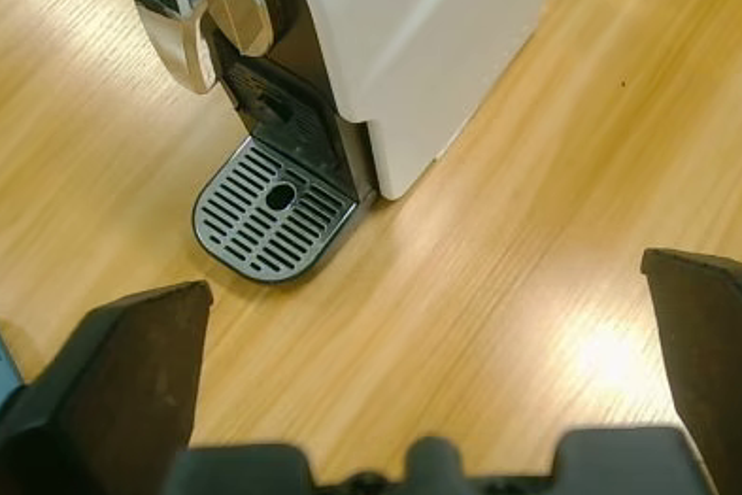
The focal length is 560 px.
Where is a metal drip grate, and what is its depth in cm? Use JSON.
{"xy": [269, 218], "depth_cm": 33.7}
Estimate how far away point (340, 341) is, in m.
0.341
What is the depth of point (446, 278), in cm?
35.1
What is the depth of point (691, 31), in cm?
39.6
